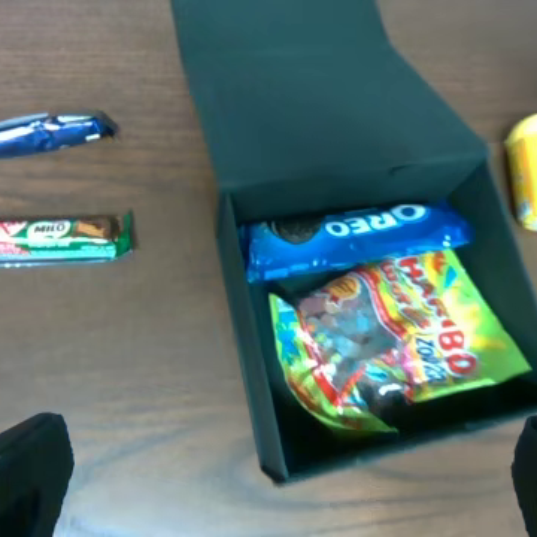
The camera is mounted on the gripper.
How far is the dark-blue glossy plastic snack packet @ (38, 133) from where the picture was taken, in centimetres? -> 35.4 cm
How far is the green packet @ (393, 337) from where the picture was taken, in centimetres? -> 34.7 cm
How far is the Oreo packet @ (296, 246) from where the picture was taken, in centimetres? -> 34.2 cm
Grasp planning: width of the green packet @ (393, 337), in centimetres? -> 10.5 cm
What distance is there between the green packet @ (393, 337) and the dark-blue glossy plastic snack packet @ (38, 133), in centimetres? -> 29.9 cm
